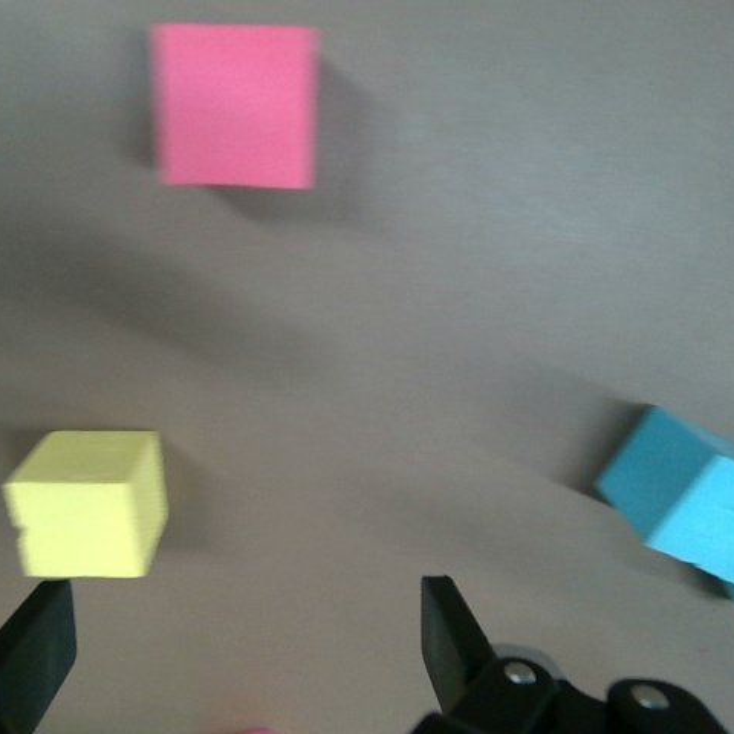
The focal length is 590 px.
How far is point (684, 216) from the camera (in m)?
0.296
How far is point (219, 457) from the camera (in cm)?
35.2
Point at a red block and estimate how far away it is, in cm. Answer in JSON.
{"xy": [234, 104], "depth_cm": 23.2}
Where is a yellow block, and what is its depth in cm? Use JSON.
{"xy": [89, 500], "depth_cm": 29.5}
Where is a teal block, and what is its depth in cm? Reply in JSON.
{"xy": [698, 497], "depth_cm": 29.3}
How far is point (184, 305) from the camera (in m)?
0.319
